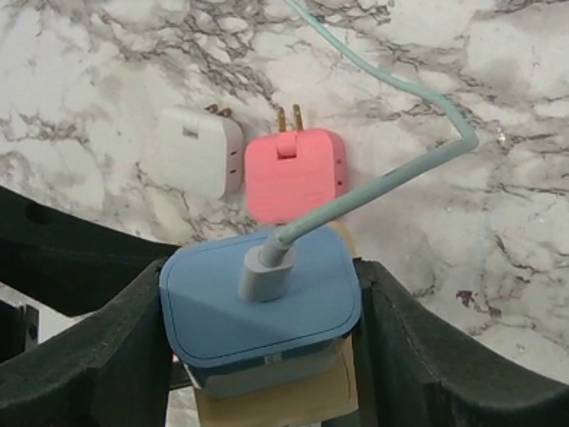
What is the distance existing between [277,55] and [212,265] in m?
0.27

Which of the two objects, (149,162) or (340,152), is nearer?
(340,152)

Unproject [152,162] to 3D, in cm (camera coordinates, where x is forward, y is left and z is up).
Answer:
(43.7, 10.1, 3.9)

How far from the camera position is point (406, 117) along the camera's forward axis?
0.32 metres

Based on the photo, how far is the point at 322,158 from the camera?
1.104 feet

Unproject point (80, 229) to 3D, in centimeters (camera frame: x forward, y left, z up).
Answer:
(18.3, 6.5, -0.5)

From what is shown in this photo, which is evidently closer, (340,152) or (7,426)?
(7,426)

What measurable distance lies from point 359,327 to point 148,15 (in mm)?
373

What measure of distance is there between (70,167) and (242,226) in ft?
0.63

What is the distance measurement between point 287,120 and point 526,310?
183 millimetres

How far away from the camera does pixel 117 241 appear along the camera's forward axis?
0.19 metres

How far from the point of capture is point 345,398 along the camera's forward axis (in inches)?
6.35

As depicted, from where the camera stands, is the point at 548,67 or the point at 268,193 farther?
the point at 268,193

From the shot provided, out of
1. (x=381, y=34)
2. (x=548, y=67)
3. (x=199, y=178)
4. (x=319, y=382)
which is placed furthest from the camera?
(x=199, y=178)

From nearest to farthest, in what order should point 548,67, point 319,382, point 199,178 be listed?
point 319,382 < point 548,67 < point 199,178

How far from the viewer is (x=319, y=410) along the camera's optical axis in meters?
0.16

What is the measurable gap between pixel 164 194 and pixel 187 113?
0.08 metres

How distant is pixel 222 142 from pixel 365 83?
0.10m

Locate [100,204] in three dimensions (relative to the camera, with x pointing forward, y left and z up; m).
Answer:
(0.470, 0.151, 0.007)

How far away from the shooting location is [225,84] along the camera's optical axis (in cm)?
39.6

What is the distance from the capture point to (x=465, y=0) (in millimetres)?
304

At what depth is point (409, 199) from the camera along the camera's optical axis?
0.32m

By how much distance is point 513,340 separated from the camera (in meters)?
0.29
